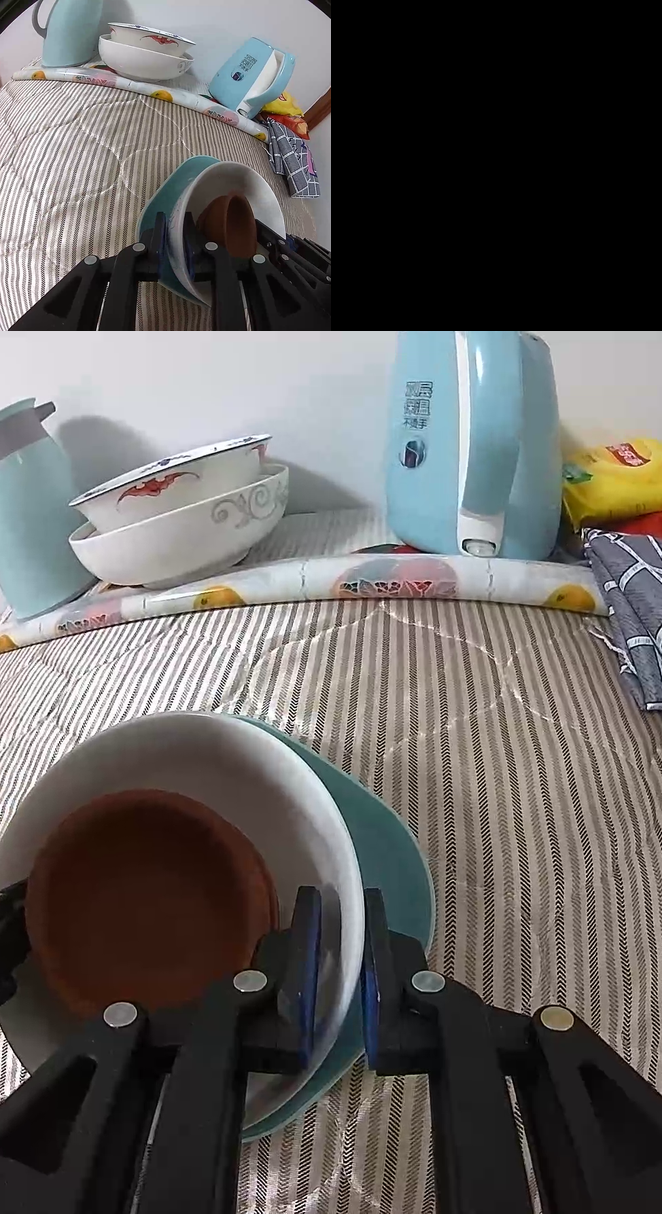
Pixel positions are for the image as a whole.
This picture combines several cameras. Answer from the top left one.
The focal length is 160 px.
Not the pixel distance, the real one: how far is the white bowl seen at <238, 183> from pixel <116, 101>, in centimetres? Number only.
20.8

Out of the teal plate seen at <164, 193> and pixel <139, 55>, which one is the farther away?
pixel <139, 55>

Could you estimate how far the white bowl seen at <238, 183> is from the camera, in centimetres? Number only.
13.8

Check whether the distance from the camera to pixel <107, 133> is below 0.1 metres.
No.

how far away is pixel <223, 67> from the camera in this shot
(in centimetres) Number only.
30.5

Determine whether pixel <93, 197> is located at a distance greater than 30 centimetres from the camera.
No.

